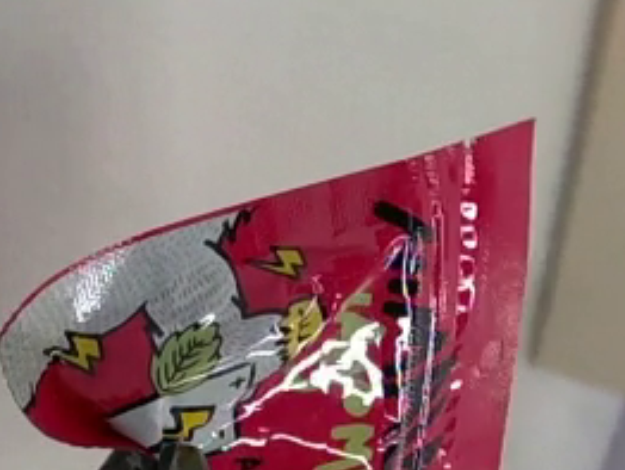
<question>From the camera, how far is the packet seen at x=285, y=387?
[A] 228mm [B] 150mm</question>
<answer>B</answer>
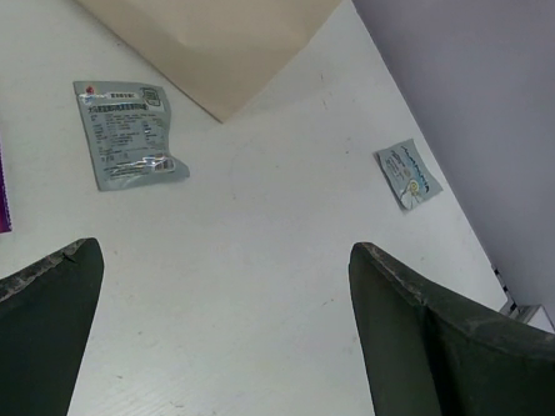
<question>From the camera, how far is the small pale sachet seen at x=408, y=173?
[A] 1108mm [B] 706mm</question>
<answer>B</answer>
